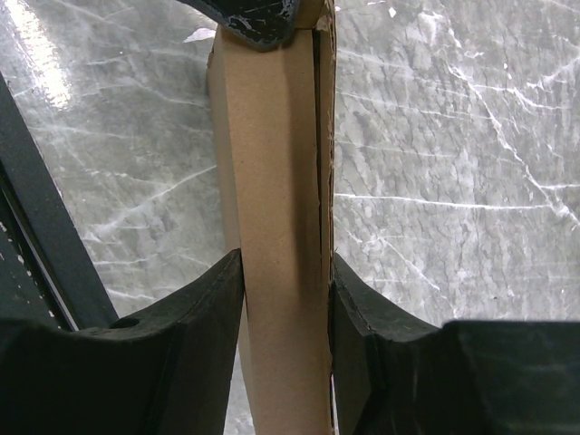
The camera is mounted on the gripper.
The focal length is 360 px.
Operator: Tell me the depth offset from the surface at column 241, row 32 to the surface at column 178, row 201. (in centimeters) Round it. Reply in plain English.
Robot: The gap is 14 centimeters.
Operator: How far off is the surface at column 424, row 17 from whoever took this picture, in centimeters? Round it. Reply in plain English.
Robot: The depth is 27 centimeters.
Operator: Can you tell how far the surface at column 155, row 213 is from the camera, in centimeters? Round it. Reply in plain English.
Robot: Close to 24 centimeters.
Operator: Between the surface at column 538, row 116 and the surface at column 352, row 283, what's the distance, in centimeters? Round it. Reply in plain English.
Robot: Around 33 centimeters.
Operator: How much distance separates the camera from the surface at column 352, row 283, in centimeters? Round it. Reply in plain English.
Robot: 10 centimeters from the camera.
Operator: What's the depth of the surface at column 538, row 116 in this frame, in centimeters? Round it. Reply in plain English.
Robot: Close to 33 centimeters.
